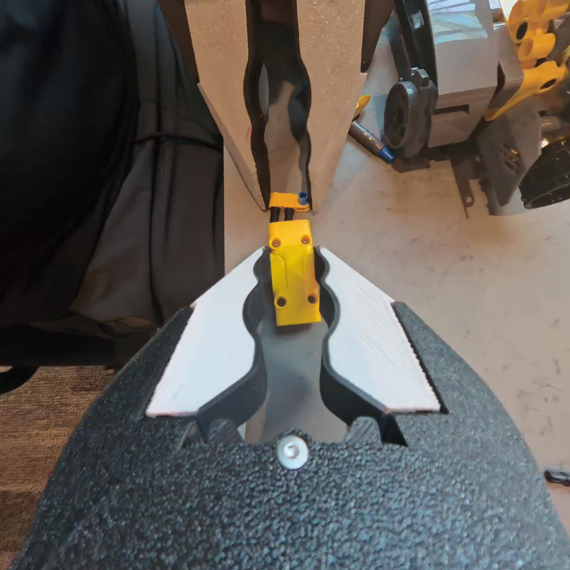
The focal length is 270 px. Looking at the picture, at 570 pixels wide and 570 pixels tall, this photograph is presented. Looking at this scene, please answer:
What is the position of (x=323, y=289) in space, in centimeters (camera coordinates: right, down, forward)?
(1.6, 0.1, 10.9)

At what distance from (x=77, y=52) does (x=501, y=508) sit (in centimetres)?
33.1

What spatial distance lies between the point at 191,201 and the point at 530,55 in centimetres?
25.7

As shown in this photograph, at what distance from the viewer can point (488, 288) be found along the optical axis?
5.75 inches

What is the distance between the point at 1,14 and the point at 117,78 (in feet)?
0.263

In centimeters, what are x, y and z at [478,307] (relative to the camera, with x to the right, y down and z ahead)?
(10.6, 1.2, 14.5)

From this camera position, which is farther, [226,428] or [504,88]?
[504,88]

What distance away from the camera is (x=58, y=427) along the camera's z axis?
0.822m

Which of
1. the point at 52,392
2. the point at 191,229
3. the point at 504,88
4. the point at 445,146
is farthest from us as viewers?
the point at 52,392

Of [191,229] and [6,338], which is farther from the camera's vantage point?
[6,338]

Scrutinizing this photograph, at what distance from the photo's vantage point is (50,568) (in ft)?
0.135

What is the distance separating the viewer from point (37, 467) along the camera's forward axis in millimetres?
811

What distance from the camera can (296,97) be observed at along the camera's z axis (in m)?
0.167

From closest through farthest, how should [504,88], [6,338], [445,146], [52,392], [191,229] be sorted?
[504,88] < [445,146] < [191,229] < [6,338] < [52,392]

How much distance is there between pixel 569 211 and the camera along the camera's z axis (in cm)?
14.9

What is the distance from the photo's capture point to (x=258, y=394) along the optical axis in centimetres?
7.4

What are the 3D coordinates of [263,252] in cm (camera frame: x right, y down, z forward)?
(-1.0, -1.6, 12.8)

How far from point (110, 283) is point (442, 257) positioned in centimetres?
28.3

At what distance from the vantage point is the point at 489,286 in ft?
0.480

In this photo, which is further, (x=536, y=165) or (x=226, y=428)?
(x=536, y=165)

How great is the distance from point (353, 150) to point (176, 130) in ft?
0.680

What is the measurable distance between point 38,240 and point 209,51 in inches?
8.62

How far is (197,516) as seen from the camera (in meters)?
0.045
